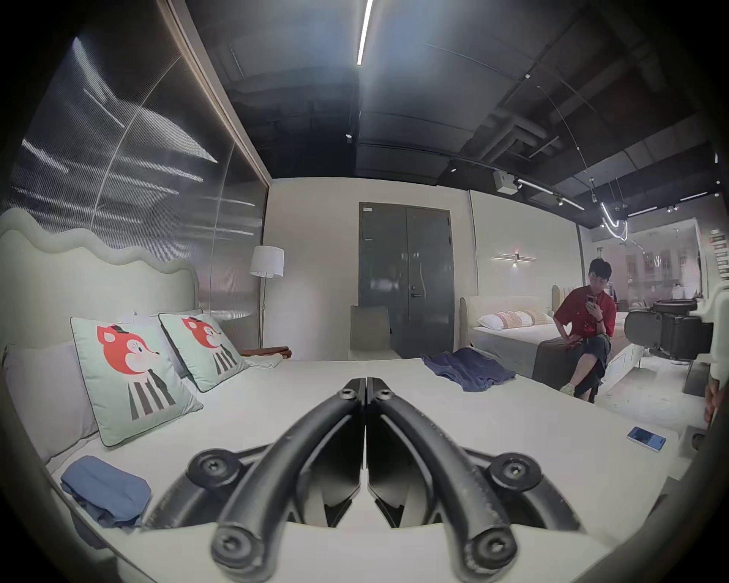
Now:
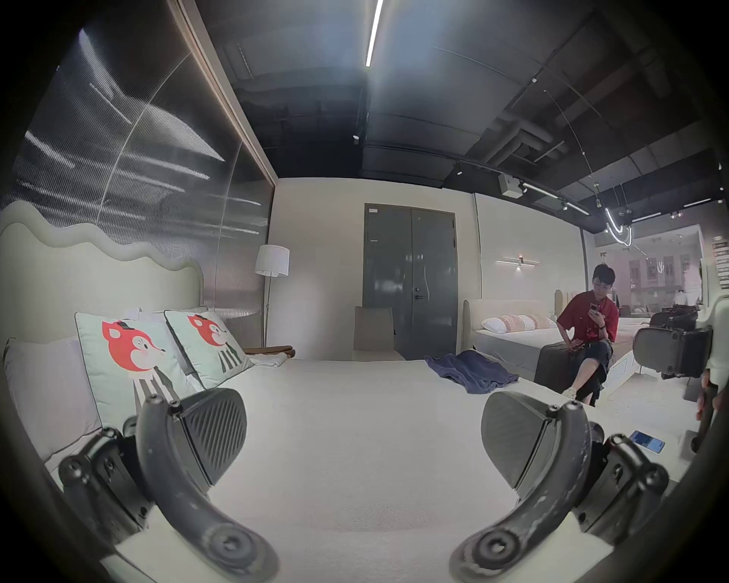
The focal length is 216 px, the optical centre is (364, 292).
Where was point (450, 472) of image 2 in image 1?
hidden
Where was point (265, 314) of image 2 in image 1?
[261, 315]
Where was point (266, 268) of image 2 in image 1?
[261, 269]
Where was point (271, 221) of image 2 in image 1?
[266, 222]
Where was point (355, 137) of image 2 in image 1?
[348, 136]
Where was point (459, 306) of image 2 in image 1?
[456, 304]
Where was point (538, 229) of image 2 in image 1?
[534, 225]
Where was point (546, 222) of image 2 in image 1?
[542, 218]
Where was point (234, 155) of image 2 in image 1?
[227, 156]
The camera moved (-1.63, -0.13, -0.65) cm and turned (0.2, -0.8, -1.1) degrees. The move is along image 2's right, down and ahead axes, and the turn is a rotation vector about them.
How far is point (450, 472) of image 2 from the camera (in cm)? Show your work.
Same point in image 1: hidden, so can't triangulate
Depth: about 34.9 cm
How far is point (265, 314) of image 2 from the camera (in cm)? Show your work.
Same point in image 1: (261, 315)
Lens distortion: too large to triangulate
Depth: about 270.4 cm
